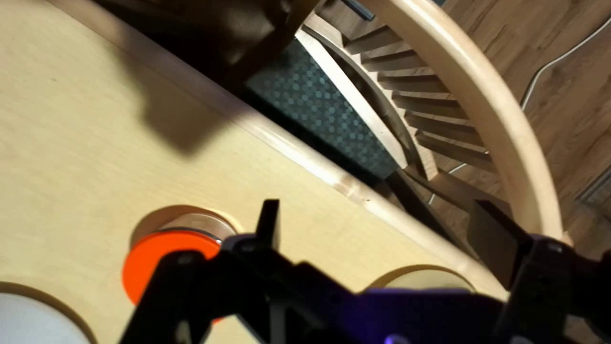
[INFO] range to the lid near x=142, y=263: 43.6cm
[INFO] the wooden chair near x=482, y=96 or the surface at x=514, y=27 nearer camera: The wooden chair near x=482, y=96
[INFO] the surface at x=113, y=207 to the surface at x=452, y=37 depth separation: 15.1cm
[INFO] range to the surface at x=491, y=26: 121.6cm
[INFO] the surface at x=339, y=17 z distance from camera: 115.8cm
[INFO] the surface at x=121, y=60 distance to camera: 44.1cm
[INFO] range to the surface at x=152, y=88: 45.3cm
